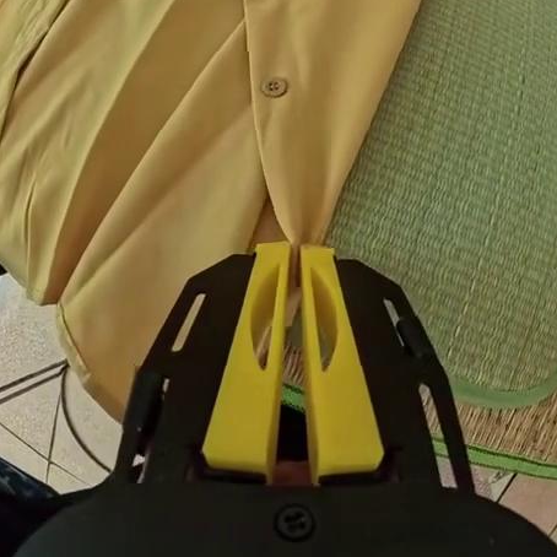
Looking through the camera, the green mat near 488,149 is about 16.8 centimeters away.
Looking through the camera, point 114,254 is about 17.4 centimeters away.
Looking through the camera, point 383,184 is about 17.1 centimeters away.
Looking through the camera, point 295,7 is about 16.4 centimeters away.
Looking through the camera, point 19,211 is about 18.0 centimeters away.
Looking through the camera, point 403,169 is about 17.1 centimeters away.
